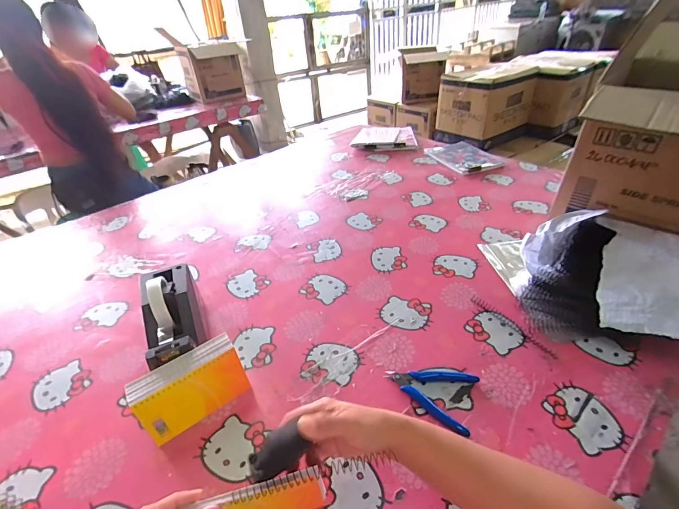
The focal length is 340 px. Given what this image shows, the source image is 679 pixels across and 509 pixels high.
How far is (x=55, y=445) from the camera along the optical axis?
0.445 m

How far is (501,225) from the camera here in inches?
30.37

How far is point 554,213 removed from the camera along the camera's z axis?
2.265ft

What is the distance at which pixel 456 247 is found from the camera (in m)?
0.721

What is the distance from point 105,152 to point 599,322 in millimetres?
1731

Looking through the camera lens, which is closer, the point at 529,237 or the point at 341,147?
the point at 529,237

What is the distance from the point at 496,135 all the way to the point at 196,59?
67.71 inches

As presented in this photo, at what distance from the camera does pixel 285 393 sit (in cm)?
48.4

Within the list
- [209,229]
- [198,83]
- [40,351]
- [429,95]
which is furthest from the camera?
[429,95]

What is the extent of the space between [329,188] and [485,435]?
2.418 ft

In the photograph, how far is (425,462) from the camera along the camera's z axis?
333 mm

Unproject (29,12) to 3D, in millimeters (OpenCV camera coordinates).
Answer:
(-1088, -849, 1203)

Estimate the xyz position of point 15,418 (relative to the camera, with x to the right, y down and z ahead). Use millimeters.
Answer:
(-452, 229, 478)

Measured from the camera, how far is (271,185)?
1.046 meters

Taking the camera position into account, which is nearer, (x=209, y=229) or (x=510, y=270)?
(x=510, y=270)

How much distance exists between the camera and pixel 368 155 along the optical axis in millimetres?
1197

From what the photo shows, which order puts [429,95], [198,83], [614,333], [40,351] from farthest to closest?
[429,95], [198,83], [40,351], [614,333]

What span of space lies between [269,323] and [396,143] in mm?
838

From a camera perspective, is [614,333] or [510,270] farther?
[510,270]

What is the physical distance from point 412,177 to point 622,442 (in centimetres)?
78.3

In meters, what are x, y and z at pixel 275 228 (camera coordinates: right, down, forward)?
(-0.157, -0.063, 0.837)

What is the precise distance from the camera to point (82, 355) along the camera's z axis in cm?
56.2

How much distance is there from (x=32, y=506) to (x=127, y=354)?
0.678 feet
